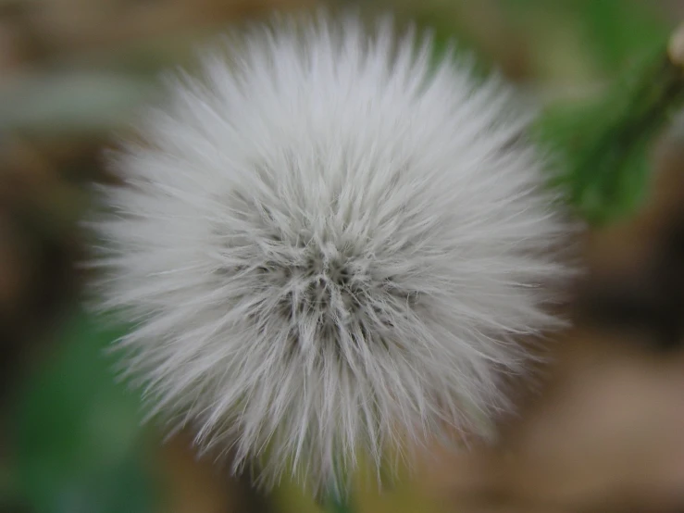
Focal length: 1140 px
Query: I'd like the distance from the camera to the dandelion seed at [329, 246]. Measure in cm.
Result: approx. 7.8cm
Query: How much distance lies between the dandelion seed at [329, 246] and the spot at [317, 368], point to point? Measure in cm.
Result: approx. 0.8cm
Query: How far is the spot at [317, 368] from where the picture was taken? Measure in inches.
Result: approx. 3.1in
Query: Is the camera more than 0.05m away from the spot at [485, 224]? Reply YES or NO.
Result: YES
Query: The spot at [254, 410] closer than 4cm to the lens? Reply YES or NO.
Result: NO
